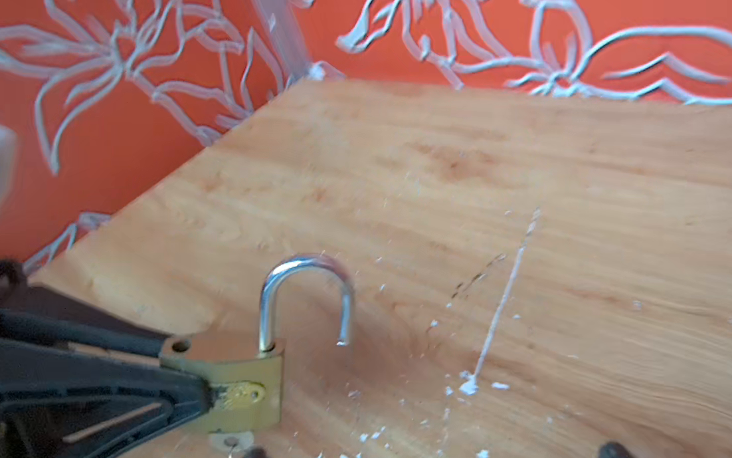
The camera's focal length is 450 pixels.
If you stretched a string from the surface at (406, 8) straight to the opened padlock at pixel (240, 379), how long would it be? Somewhere around 56.7cm.
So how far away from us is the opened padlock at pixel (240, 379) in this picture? I'd say 20.4cm.
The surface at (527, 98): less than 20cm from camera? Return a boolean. false
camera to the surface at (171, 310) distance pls Roughly 47.3cm from the viewpoint.
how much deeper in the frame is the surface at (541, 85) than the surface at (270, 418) The gap is 34.0cm.
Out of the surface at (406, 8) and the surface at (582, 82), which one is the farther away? It's the surface at (406, 8).
